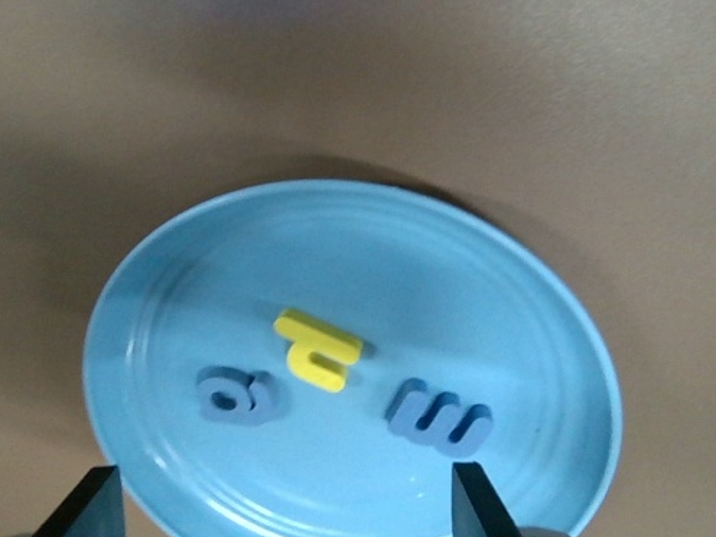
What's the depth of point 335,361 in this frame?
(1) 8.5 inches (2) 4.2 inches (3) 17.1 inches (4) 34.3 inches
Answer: (1)
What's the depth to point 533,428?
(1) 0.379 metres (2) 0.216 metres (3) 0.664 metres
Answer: (2)
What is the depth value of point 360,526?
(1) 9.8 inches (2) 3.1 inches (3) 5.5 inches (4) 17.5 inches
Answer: (1)
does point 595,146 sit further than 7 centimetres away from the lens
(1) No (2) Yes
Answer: (2)
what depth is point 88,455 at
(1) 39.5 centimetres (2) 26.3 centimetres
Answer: (2)
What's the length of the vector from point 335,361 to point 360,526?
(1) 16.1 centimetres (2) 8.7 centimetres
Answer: (2)
